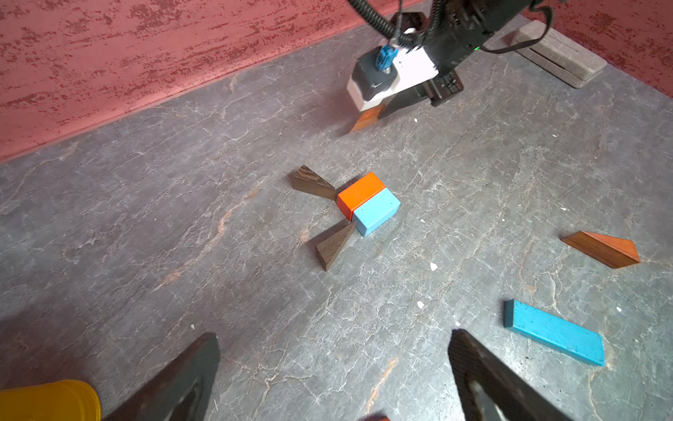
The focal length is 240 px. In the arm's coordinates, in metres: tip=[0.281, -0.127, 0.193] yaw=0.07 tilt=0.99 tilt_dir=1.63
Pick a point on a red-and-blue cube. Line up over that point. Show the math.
Red-and-blue cube: pixel (367, 202)
Where the gripper would land: (333, 348)
Gap right in the picture ≈ 0.044 m
Gap up in the picture ≈ 0.153 m
Picture right, in the arm's axes = (cos(yaw), sin(yaw)) = (cos(0.07), sin(0.07)) = (0.998, 0.070)
Picture up, in the arm's axes = (-sin(yaw), cos(yaw)) = (-0.070, 0.998)
Move = gap right * picture right + gap up * picture up = 0.044 * (0.998, 0.070) + 0.153 * (-0.070, 0.998) = (0.033, 0.156) m
Goal = tip + move = (0.281, -0.127) + (0.033, 0.156) = (0.314, 0.029) m
Length of the move = sqrt(0.033^2 + 0.156^2) = 0.159 m
Lined up to begin with (within 0.02 m)? 0.159 >= 0.02, so no
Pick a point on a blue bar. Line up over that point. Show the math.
Blue bar: pixel (552, 332)
Where the gripper would land: (333, 348)
Gap right in the picture ≈ 0.237 m
Gap up in the picture ≈ 0.013 m
Picture right, in the arm's axes = (cos(yaw), sin(yaw)) = (cos(0.07), sin(0.07)) = (0.998, 0.070)
Picture up, in the arm's axes = (-sin(yaw), cos(yaw)) = (-0.070, 0.998)
Move = gap right * picture right + gap up * picture up = 0.237 * (0.998, 0.070) + 0.013 * (-0.070, 0.998) = (0.236, 0.030) m
Goal = tip + move = (0.281, -0.127) + (0.236, 0.030) = (0.517, -0.097) m
Length of the move = sqrt(0.236^2 + 0.030^2) = 0.238 m
Lined up to begin with (within 0.02 m)? 0.238 >= 0.02, so no
